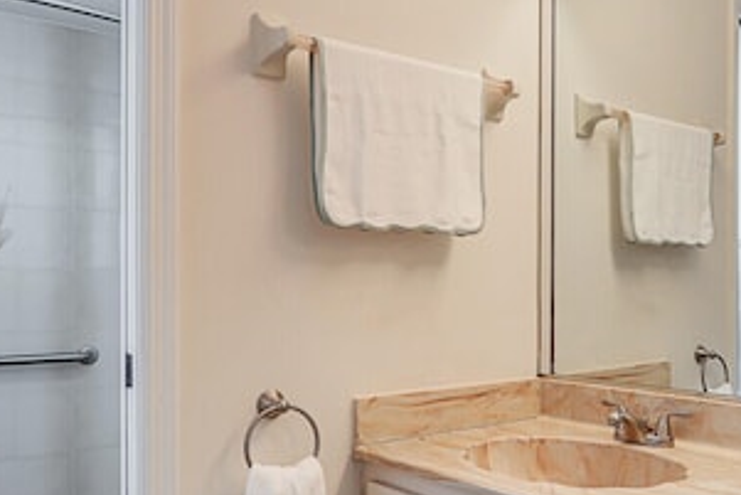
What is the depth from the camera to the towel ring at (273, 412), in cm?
142.4
